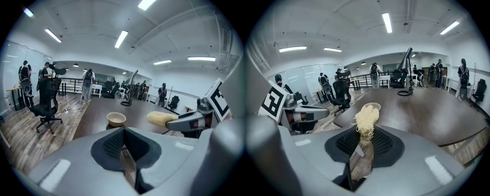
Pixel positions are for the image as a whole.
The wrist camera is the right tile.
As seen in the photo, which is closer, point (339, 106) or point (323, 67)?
point (339, 106)

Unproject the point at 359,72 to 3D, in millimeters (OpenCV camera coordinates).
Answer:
(-717, -2249, 5179)

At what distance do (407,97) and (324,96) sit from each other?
151.46 inches

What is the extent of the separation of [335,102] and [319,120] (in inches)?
33.81

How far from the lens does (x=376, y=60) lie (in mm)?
4435

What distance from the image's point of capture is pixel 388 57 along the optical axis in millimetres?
3971

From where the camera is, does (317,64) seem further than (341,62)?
No

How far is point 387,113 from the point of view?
34.2 centimetres

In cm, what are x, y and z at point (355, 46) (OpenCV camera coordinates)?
(-76.5, -348.3, 321.8)

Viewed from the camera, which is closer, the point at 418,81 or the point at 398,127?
the point at 398,127

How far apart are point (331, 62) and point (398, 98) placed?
475.1 cm

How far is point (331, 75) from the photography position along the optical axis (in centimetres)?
355.5

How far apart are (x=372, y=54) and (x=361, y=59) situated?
800mm

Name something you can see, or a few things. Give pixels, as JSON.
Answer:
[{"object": "bowl", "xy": [374, 105]}, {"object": "scrubber", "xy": [366, 119]}]

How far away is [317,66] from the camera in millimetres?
2635

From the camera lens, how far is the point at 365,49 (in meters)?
3.17

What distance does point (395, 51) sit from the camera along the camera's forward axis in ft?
8.53

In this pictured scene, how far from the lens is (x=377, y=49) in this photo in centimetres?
290.5
